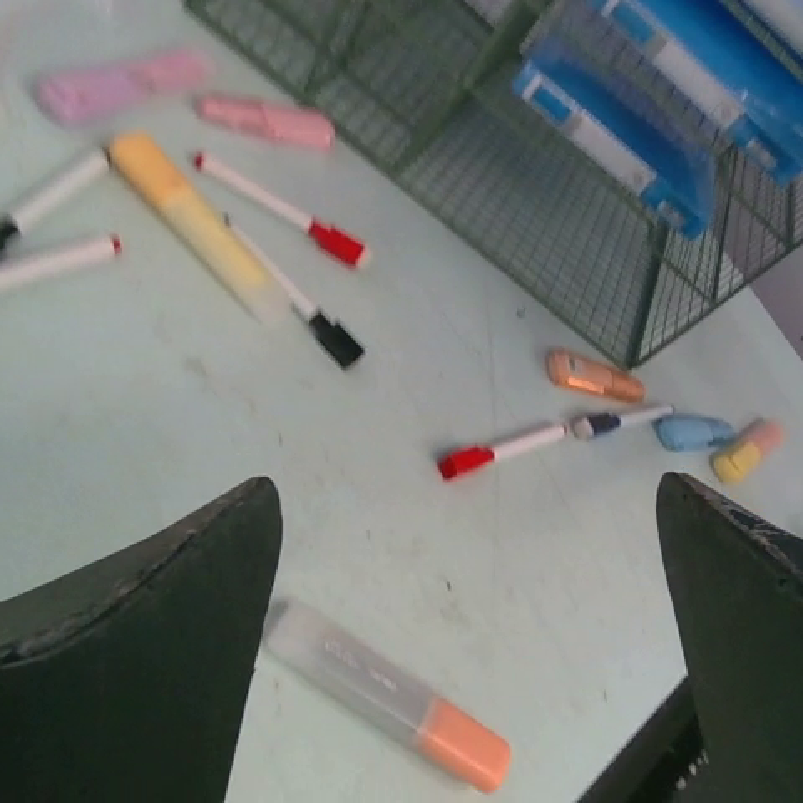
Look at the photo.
Input: If the image were flipped only top to bottom, which side of the yellow highlighter at x=141, y=159 would the orange highlighter at x=377, y=690 be on, left or right?
[A] left [B] right
Output: [B] right
Input: With left and right reversed by mistake, which of the yellow highlighter at x=141, y=159 or the orange highlighter at x=377, y=690 would be picked as 'the one on the right'?
[A] the yellow highlighter [B] the orange highlighter
Output: [A] the yellow highlighter
